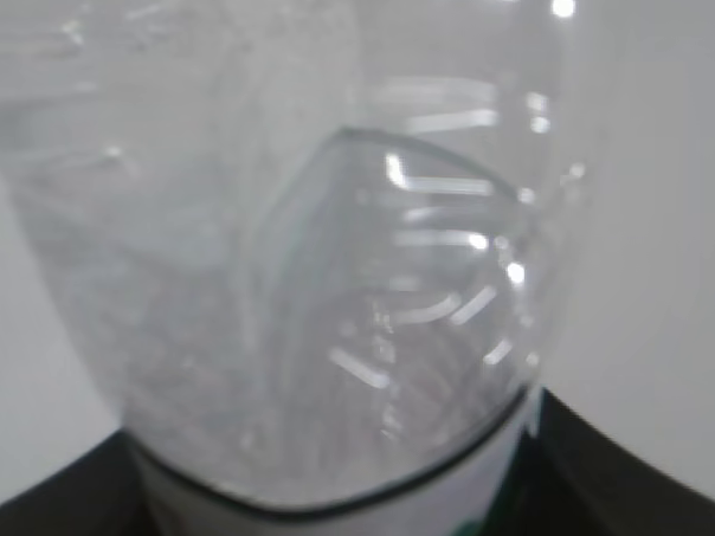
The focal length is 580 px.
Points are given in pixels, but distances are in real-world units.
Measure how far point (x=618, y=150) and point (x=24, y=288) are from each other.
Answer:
375 mm or so.
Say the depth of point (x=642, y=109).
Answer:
Somewhere near 368 mm.
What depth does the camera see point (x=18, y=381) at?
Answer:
Approximately 350 mm.
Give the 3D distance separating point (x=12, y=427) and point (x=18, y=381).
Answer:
Roughly 26 mm.
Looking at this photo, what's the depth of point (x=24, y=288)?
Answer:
The depth is 356 mm.
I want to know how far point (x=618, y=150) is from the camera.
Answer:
Around 362 mm.
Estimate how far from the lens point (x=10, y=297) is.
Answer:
Estimated at 343 mm.
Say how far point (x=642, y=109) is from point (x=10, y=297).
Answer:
402 mm
